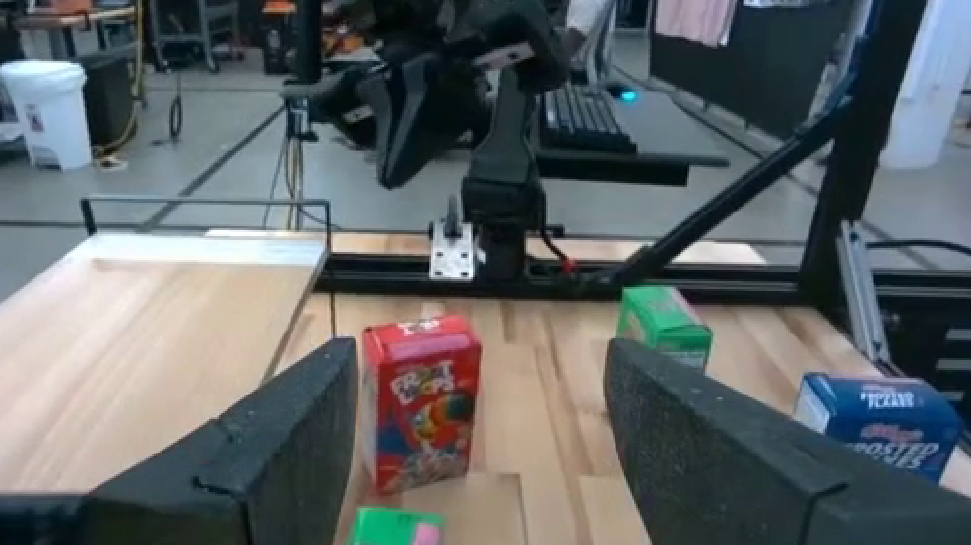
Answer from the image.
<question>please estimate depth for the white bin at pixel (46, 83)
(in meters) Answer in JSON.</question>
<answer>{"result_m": 3.545}</answer>
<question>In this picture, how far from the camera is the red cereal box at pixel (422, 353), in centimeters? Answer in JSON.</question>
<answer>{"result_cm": 41.6}</answer>
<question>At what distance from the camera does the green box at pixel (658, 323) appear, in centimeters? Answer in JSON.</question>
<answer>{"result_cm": 45.2}</answer>
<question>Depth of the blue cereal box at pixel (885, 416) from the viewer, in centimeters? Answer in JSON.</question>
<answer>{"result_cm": 36.4}</answer>
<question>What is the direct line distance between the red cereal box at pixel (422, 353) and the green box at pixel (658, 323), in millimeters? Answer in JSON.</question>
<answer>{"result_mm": 172}</answer>
